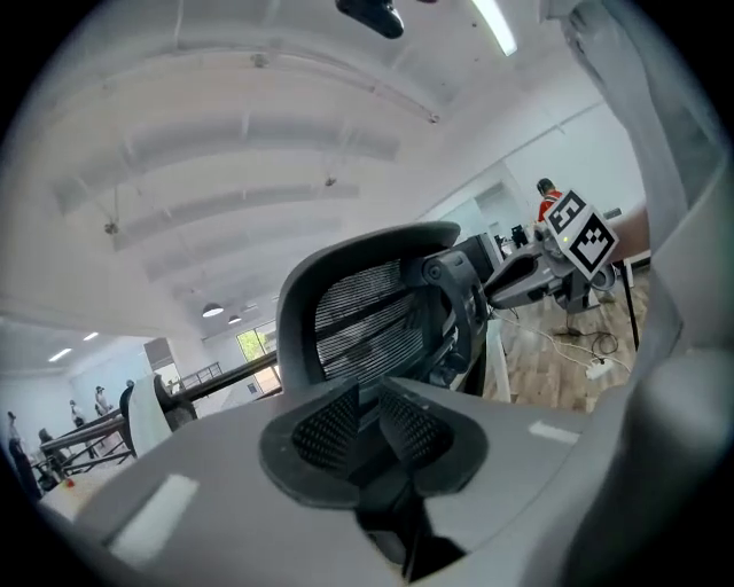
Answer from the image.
The camera sees the surface at x=218, y=256 at a depth of 342 cm.
The camera sees the surface at x=450, y=149 at a depth of 227 cm.
The camera sees the surface at x=375, y=139 at a depth of 251 cm.
The camera sees the surface at x=319, y=237 at a depth of 509 cm.
The camera sees the surface at x=231, y=173 at a depth of 201 cm.
The camera sees the surface at x=421, y=140 at a depth of 253 cm.
The distance separating the surface at x=218, y=256 and the surface at x=319, y=237 is roughly 285 cm.
The distance of the surface at x=421, y=140 from the surface at x=231, y=173 is about 337 cm.
